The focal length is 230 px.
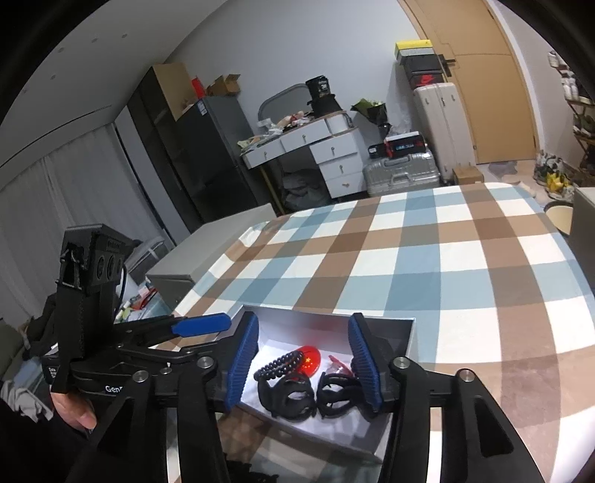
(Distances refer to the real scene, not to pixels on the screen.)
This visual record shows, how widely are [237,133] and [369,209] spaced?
1.913 meters

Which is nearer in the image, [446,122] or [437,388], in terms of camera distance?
[437,388]

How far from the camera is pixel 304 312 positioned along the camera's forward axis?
0.196 meters

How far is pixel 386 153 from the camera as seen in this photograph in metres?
1.278

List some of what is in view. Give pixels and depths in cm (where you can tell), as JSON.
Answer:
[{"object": "red round badge", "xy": [311, 360], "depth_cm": 21.1}, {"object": "black bead bracelet", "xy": [279, 366]}, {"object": "shallow open box", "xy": [409, 331]}]

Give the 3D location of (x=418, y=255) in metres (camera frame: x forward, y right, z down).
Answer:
(0.290, 0.158, -0.004)

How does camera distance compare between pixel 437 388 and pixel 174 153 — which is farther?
pixel 174 153

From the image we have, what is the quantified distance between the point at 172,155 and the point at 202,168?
0.545 m

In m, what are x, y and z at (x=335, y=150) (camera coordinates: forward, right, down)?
(1.514, 0.231, -0.775)

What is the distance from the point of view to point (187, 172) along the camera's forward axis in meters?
2.169

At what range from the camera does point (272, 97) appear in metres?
1.736

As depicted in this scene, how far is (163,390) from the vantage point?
0.061 m

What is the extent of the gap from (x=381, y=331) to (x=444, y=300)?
0.103m

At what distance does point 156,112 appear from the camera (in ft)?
5.884

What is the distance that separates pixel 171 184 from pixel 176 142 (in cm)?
57.4

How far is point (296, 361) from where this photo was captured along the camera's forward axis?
20.6 centimetres

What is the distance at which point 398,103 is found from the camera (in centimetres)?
146.8

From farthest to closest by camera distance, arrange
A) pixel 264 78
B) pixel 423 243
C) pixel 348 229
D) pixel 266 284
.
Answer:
pixel 264 78, pixel 348 229, pixel 266 284, pixel 423 243
